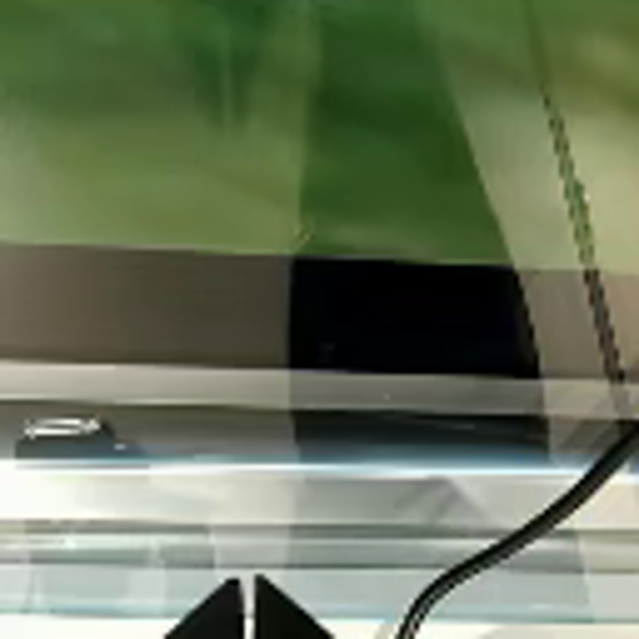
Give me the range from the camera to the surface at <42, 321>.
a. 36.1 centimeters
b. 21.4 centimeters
a
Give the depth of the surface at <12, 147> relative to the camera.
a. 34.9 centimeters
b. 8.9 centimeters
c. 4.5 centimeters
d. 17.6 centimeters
a
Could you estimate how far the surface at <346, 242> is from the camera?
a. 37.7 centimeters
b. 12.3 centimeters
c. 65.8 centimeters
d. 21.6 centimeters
a
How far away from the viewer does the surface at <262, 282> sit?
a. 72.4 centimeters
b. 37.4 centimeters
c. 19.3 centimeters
b
